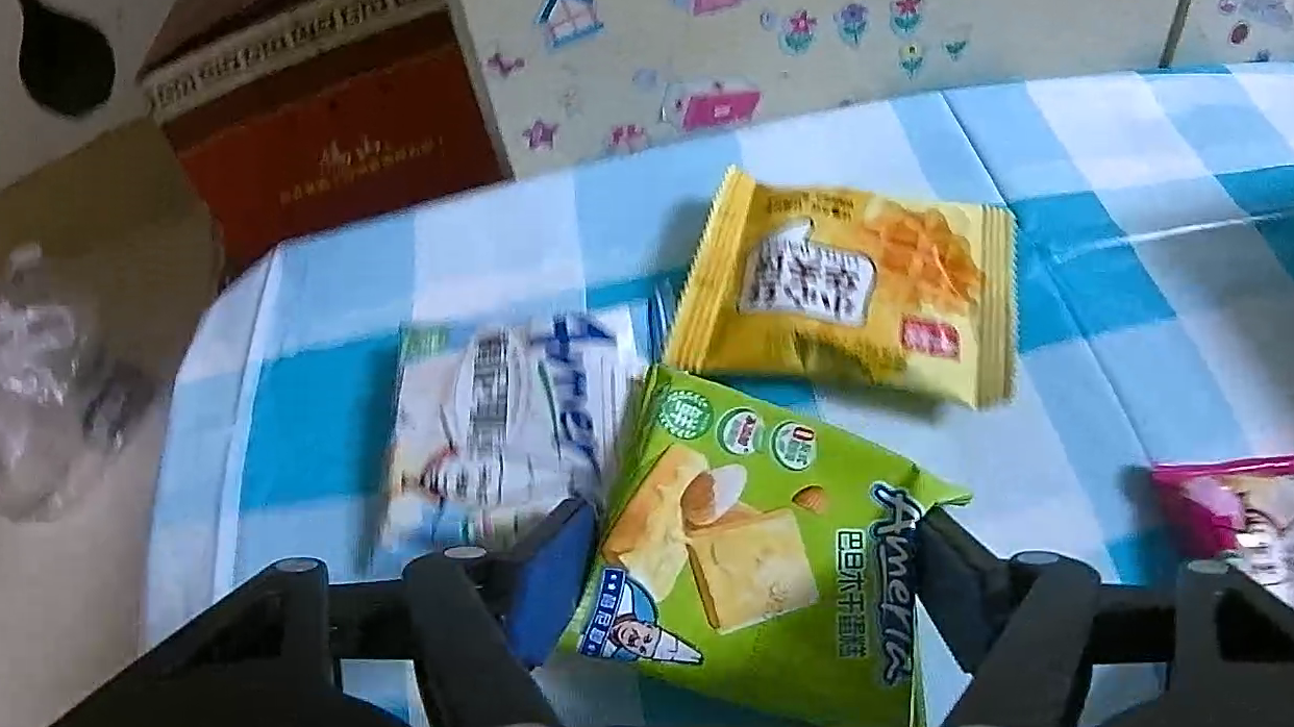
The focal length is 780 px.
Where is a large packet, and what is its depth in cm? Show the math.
Location: (755, 557)
Opposite edges: (609, 509), (913, 598)
Size in pixels = √((913 - 609)² + (598 - 509)²) = 317 px
Actual size ≈ 5.8 cm
Distance = focal length × actual size / size in pixels = 780 × 5.8 / 317 = 14.3 cm
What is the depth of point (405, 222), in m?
0.24
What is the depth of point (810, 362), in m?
0.19
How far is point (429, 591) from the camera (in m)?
0.09
